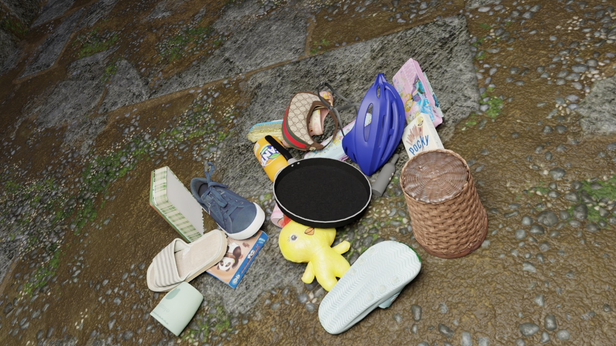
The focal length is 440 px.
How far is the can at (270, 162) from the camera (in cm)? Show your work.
Opposite edges: (255, 143), (281, 169)
Physical span ≈ 10.1 cm
Span in the image = √((281 - 255)² + (169 - 143)²) = 37 px
Distance from the camera = focal length × physical span / span in the image = 440 × 10.1 / 37 = 120.1 cm
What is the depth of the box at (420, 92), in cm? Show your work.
Opposite edges: (409, 58), (436, 126)
Physical span ≈ 18.8 cm
Span in the image = √((436 - 409)² + (126 - 58)²) = 73 px
Distance from the camera = focal length × physical span / span in the image = 440 × 18.8 / 73 = 113.3 cm
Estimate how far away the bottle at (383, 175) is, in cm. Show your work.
Opposite edges: (397, 153), (375, 195)
Physical span ≈ 11.3 cm
Span in the image = √((397 - 375)² + (195 - 153)²) = 47 px
Distance from the camera = focal length × physical span / span in the image = 440 × 11.3 / 47 = 105.8 cm
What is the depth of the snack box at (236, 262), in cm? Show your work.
Opposite edges: (260, 230), (225, 283)
Physical span ≈ 15.7 cm
Span in the image = √((260 - 225)² + (283 - 230)²) = 64 px
Distance from the camera = focal length × physical span / span in the image = 440 × 15.7 / 64 = 107.9 cm
